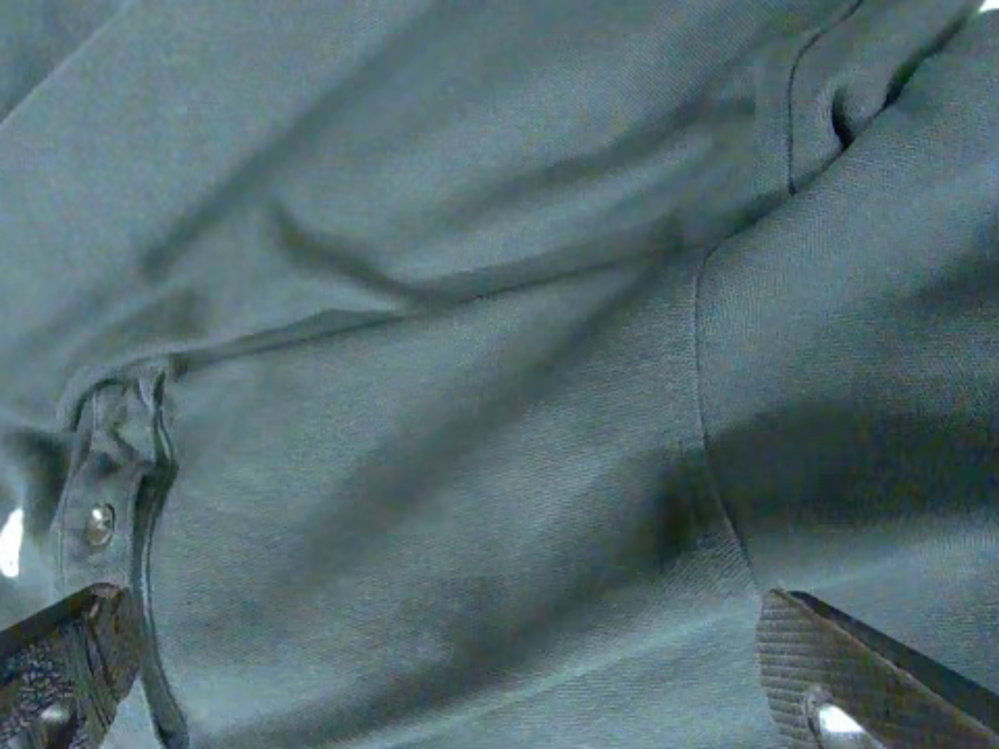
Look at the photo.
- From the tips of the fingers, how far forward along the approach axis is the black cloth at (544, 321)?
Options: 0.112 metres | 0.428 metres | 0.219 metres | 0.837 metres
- 0.112 metres
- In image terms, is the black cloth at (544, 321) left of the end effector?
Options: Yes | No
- No
